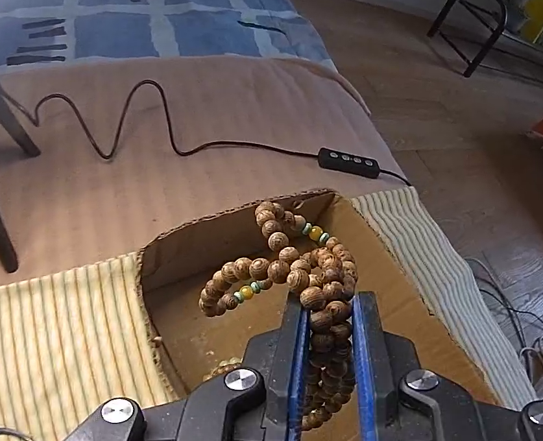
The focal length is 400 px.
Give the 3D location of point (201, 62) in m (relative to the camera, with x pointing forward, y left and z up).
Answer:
(0.462, 0.090, 0.192)

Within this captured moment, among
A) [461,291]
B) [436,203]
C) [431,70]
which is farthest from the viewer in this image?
[431,70]

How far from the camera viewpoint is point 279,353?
0.092m

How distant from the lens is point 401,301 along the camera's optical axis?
286 mm

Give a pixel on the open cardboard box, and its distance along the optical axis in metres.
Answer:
(387, 291), 0.294 metres

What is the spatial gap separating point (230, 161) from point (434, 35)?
1779 mm

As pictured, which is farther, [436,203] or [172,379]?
[436,203]

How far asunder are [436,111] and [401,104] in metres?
0.160

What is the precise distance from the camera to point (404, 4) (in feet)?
5.685

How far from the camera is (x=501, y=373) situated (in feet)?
1.072

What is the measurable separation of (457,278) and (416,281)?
0.055m

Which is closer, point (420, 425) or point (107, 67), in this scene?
point (420, 425)

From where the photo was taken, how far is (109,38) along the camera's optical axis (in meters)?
0.466

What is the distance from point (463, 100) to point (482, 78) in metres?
0.364

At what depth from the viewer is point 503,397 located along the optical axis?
308 millimetres

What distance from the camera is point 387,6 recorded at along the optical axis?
1.726 meters

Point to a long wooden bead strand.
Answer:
(320, 275)

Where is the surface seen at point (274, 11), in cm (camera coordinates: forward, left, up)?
(63.8, 0.3, 36.6)

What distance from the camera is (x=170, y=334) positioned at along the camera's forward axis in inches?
10.40
